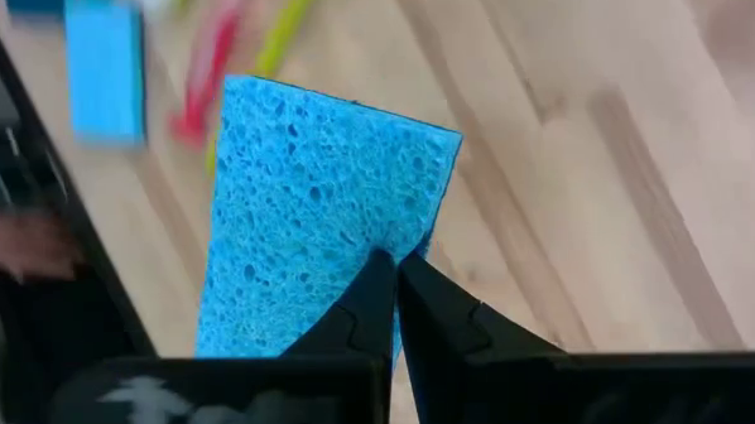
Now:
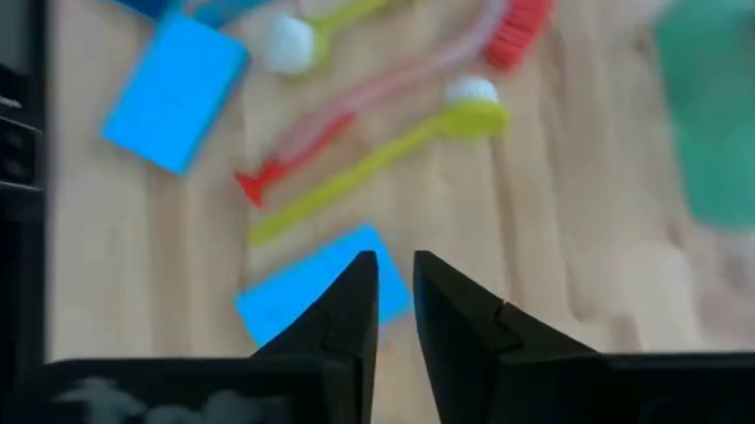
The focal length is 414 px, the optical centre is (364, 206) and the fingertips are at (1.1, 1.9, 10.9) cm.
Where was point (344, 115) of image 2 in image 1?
[229, 16]
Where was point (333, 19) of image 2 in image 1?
out of view
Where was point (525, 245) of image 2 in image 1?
[460, 65]
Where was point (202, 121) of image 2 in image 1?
[130, 87]
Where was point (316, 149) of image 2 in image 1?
[220, 63]
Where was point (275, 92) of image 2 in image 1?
[174, 32]
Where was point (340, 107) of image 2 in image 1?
[223, 9]
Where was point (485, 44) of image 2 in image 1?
out of view
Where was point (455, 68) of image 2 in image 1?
out of view
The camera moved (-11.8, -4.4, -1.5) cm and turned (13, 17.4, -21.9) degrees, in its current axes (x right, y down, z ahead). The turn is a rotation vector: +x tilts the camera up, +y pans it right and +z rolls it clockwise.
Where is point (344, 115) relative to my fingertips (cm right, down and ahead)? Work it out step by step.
In image 1: (229, 16)
Lens distortion: small
Corrected for the turn = (229, 16) rotated by (-13, -17.4, 21.9) degrees = (165, 42)
Parallax in x = 165 - 344 = -179 px
Pixels from centre = 165 - 364 = -199 px
Depth = (focal length × move right - pixels from centre × move ahead) / parallax = (414 × (-11.8) - (-199) × (-1.5)) / (-179) = (-4885.2 - 298.5) / (-179) = -5183.7 / (-179) = 29.0 cm
Right of the camera = (x - centre x) × depth / focal length = (344 - 364) × 29.0 / 414 = -1.4 cm
Down from the camera = (y - centre y) × depth / focal length = (115 - 206) × 29.0 / 414 = -6.4 cm
From the fingertips = (right, down, depth) - fingertips = (-1.4, -6.4, 29.0) - (1.1, 1.9, 10.9) = (-2.5, -8.3, 18.1) cm
Would closing now pinch that exact spot? no
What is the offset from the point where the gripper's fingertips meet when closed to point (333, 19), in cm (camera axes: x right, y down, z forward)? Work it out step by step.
In image 1: out of view, so can't triangulate
Estimated depth ≈ 28.4 cm
Right of the camera = (x - centre x) × depth / focal length = (333 - 364) × 28.4 / 414 = -2.1 cm
Down from the camera = (y - centre y) × depth / focal length = (19 - 206) × 28.4 / 414 = -12.8 cm
From the fingertips = (right, down, depth) - fingertips = (-2.1, -12.8, 28.4) - (1.1, 1.9, 10.9) = (-3.2, -14.7, 17.5) cm
Would closing now pinch that exact spot? no
